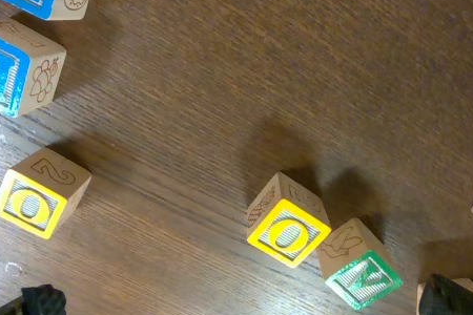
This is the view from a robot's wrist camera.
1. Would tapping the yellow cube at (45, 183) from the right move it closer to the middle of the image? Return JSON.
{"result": "no"}
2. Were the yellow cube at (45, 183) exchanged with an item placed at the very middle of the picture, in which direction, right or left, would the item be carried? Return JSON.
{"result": "left"}
